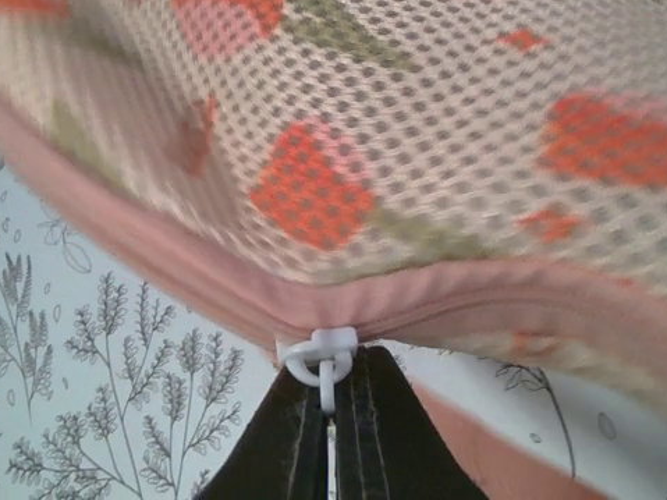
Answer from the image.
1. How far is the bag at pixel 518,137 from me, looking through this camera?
about 9.7 centimetres
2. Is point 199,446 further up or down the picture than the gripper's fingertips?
down
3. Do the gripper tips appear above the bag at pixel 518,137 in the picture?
no
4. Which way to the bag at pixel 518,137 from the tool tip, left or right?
right
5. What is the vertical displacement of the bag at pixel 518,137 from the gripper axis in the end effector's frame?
up by 3.5 centimetres
